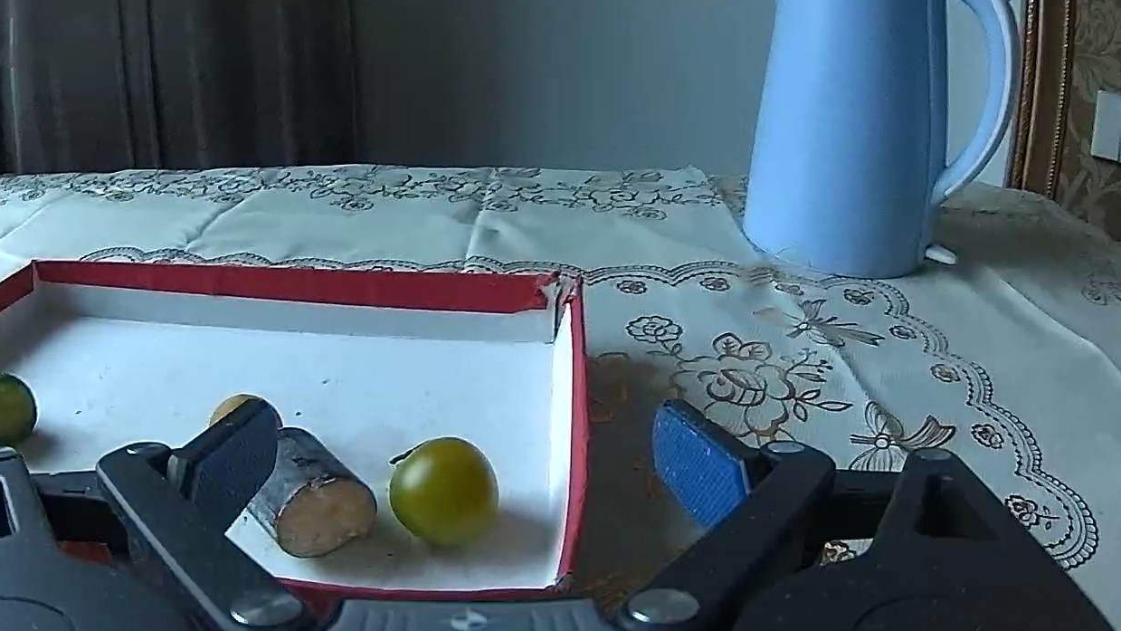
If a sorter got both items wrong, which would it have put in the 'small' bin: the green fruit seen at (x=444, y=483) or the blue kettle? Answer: the blue kettle
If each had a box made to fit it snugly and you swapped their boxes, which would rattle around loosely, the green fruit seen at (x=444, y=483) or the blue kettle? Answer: the green fruit
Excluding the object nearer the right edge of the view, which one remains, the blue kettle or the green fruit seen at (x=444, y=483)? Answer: the green fruit
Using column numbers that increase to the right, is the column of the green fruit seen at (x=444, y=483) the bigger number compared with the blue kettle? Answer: no
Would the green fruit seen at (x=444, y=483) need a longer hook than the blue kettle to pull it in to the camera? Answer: no
